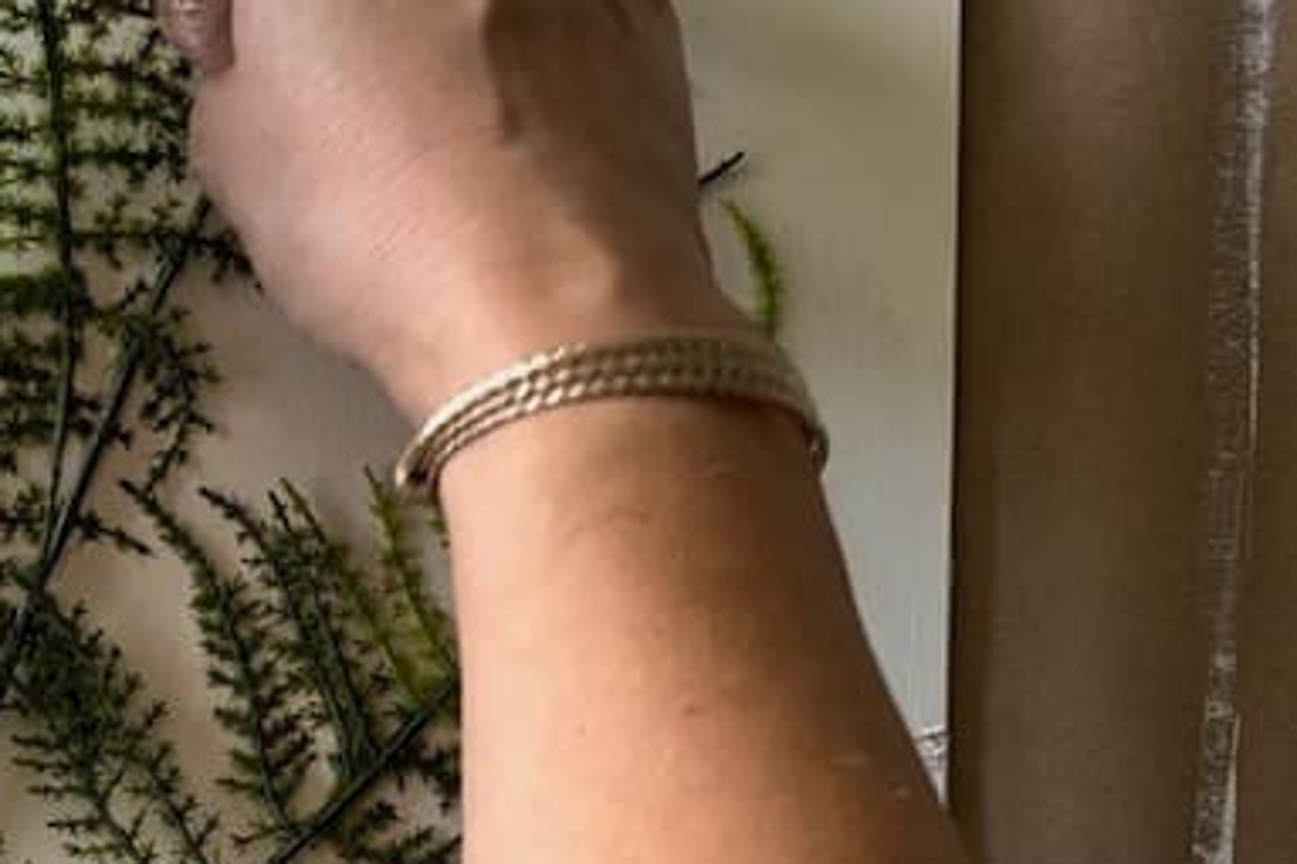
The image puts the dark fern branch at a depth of 71.5 centimetres.
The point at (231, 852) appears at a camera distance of 71.4 centimetres.
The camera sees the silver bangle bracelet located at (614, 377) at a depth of 61.6 centimetres.
